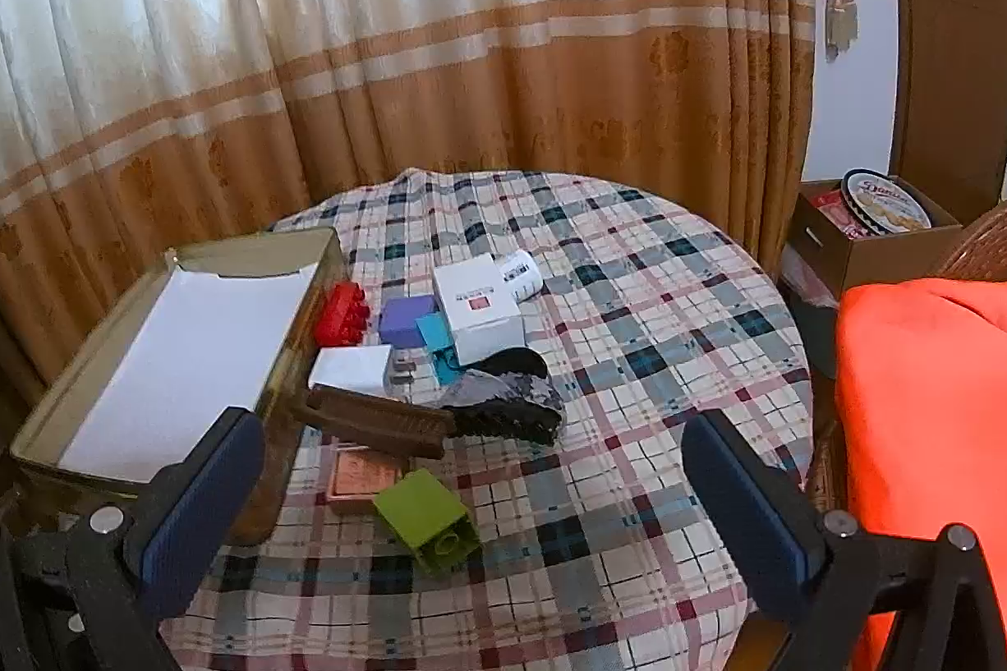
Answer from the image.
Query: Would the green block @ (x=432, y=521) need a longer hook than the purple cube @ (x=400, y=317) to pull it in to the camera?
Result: No.
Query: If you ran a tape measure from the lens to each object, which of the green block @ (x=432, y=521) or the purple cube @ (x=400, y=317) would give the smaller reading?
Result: The green block.
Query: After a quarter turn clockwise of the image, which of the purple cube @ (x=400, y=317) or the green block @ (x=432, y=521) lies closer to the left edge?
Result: The green block.
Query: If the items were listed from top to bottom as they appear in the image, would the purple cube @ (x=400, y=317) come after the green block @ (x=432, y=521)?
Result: No.
